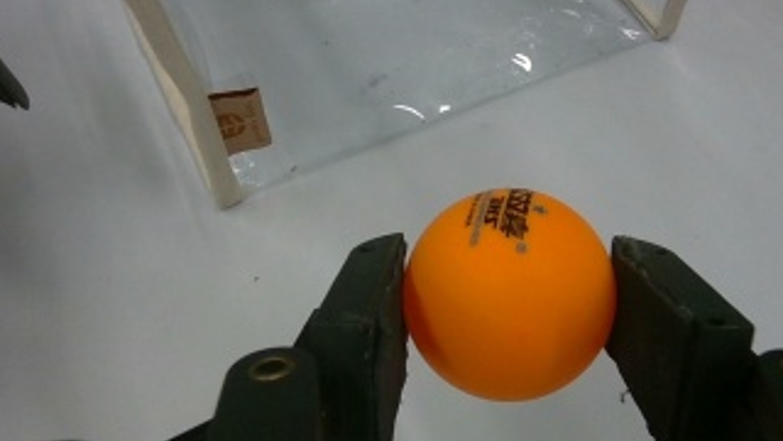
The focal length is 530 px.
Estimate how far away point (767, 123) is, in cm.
27.1
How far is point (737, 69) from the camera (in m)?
0.286
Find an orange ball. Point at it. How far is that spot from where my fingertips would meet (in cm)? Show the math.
Where the fingertips would meet: at (506, 277), depth: about 11.2 cm
Orange ball: at (510, 285), depth: about 7.2 cm
Forward = object depth - fingertip depth = 7.2 - 11.2 = -4.0 cm
Right of the fingertips: about -0.3 cm
Down from the fingertips: about -0.1 cm
Straight-line distance = sqrt(forward^2 + right^2 + down^2) = sqrt((-4.0)^2 + (-0.3)^2 + (-0.1)^2) = 4.0 cm
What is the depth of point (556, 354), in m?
0.076
